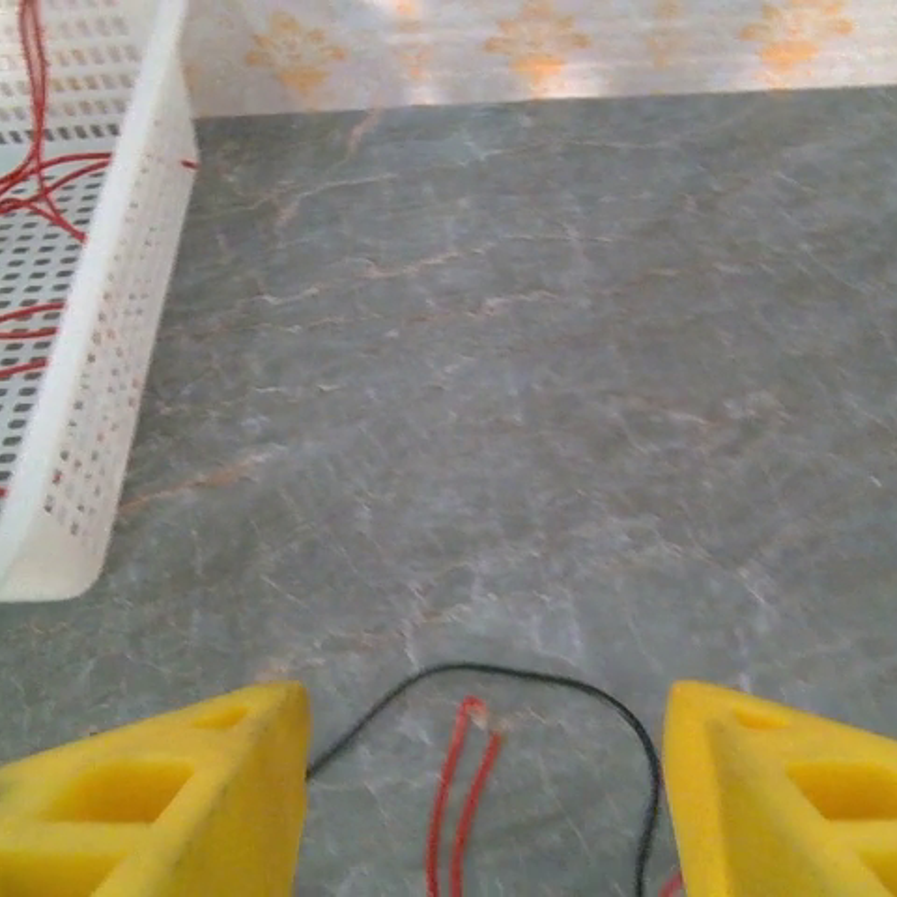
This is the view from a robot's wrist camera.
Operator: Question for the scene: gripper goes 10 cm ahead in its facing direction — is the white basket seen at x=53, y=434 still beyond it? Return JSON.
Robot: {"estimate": true}
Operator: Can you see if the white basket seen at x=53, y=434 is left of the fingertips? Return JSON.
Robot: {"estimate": true}
